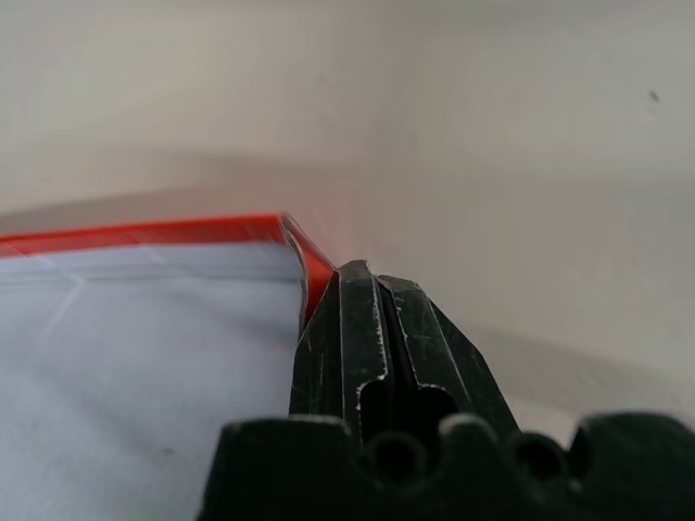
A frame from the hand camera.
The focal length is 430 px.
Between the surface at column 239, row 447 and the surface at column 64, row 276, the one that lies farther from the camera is the surface at column 64, row 276.
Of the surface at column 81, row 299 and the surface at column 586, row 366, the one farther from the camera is the surface at column 81, row 299.
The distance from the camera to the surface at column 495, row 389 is 65 mm.
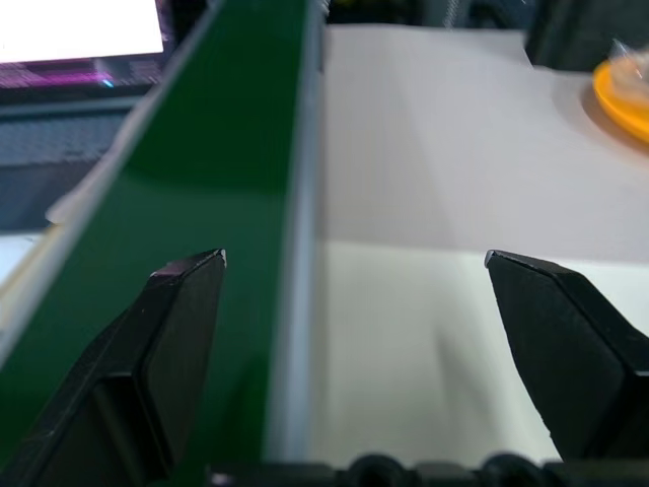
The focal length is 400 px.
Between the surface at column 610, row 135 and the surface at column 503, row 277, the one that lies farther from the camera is the surface at column 610, row 135.
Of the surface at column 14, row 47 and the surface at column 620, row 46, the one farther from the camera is the surface at column 14, row 47.
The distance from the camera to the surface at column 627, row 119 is 279 mm.
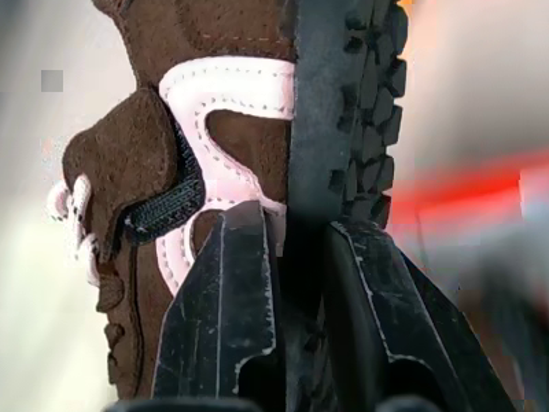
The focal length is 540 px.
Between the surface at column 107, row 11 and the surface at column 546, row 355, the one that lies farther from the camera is the surface at column 546, row 355.
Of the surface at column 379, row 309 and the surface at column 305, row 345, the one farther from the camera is the surface at column 305, row 345.
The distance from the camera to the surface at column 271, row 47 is 107 mm.
